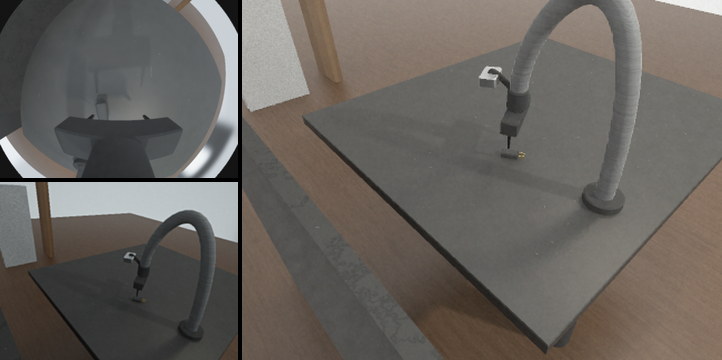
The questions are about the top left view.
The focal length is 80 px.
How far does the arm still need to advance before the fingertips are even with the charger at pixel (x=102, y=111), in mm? Roughly 20 millimeters.
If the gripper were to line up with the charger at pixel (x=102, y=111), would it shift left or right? Left.
